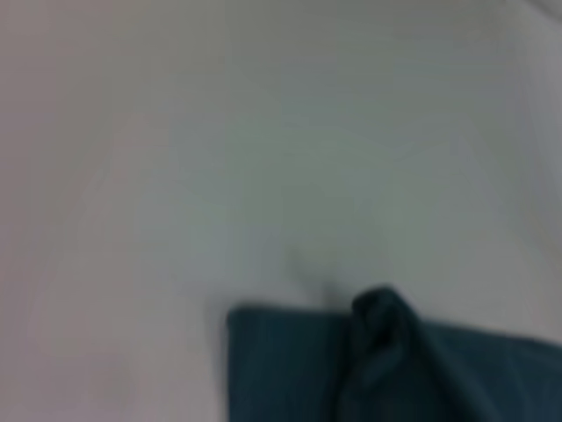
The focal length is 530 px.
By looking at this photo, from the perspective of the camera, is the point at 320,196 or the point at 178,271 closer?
the point at 178,271

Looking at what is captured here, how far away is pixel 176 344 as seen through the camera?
238 millimetres

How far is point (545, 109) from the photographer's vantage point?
673 mm

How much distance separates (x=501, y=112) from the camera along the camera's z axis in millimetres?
589

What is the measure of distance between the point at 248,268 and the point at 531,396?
8.08 inches

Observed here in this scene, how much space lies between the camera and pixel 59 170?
0.823 ft

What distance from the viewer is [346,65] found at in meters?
0.46

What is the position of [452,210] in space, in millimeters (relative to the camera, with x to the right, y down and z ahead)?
(139, -3, 421)

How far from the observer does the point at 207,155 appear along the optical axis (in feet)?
1.01

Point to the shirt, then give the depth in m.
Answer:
(386,352), 0.268 m

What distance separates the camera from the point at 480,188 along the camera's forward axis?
0.47 metres

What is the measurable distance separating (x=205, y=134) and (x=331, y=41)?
201 millimetres

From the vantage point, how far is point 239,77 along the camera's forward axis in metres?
0.36

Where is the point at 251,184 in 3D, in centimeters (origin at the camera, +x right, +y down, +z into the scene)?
(-1.4, -1.8, 31.5)

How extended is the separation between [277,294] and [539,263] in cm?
27.6

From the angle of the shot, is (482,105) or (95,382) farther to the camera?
(482,105)

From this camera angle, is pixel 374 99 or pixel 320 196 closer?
pixel 320 196

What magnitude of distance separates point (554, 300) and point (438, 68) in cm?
26.3
